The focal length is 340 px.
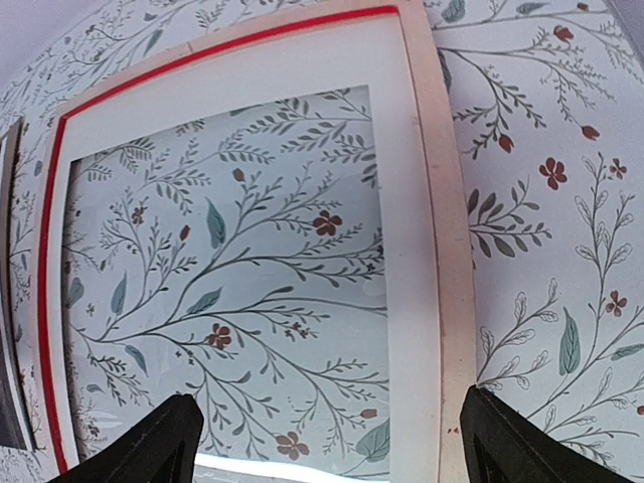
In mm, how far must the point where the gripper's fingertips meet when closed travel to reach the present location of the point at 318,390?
81

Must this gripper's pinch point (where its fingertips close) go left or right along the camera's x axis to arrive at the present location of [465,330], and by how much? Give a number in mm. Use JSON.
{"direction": "right", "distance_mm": 68}

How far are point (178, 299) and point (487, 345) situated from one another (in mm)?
179

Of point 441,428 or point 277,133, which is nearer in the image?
point 441,428

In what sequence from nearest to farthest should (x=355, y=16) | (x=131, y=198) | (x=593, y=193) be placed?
(x=593, y=193)
(x=355, y=16)
(x=131, y=198)

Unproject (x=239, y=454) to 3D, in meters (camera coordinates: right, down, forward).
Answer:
(-0.051, 0.129, 0.175)

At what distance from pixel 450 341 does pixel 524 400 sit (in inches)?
2.11

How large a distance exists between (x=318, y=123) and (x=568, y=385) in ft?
0.66

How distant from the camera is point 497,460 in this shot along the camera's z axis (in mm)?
72

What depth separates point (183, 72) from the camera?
0.749 feet

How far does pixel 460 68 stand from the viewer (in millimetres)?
174

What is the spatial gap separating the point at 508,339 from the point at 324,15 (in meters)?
0.22

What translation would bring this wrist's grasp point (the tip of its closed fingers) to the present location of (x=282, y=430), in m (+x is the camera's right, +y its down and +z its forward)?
(-0.025, 0.054, 0.078)

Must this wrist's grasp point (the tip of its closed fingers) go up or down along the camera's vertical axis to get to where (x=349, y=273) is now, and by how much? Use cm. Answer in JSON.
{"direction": "up", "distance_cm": 3.5}

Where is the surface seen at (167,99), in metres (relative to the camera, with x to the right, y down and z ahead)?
(-0.119, -0.107, 0.228)

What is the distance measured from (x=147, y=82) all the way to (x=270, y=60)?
0.11m

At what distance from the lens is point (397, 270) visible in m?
0.17

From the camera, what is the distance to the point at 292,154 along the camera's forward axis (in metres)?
0.19

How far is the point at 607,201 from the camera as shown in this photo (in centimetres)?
14.2

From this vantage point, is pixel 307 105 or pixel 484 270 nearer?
pixel 484 270

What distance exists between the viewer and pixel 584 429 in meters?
0.13

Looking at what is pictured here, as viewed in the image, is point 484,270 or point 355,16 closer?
point 484,270

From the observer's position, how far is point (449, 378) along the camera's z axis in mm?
153

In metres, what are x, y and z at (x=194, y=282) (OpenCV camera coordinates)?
(-0.079, 0.026, 0.198)

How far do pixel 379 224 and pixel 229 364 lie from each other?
0.379 ft

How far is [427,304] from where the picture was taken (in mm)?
162

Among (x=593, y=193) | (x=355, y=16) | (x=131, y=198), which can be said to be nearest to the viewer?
(x=593, y=193)
